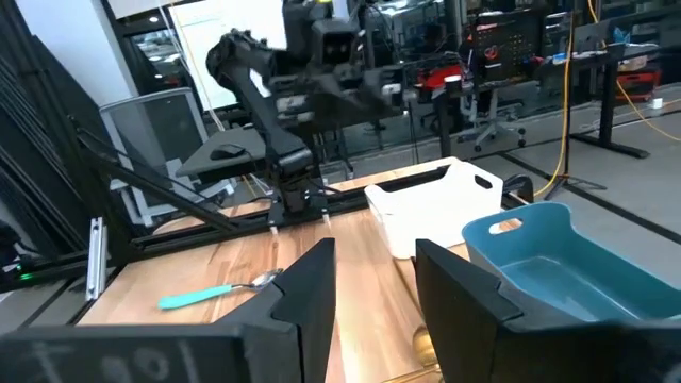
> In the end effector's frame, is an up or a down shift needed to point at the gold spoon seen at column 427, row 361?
Down
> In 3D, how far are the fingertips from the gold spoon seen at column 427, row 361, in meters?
Approximately 0.297 meters
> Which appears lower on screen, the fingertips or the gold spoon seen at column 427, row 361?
The gold spoon seen at column 427, row 361
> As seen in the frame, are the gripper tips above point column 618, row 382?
Yes
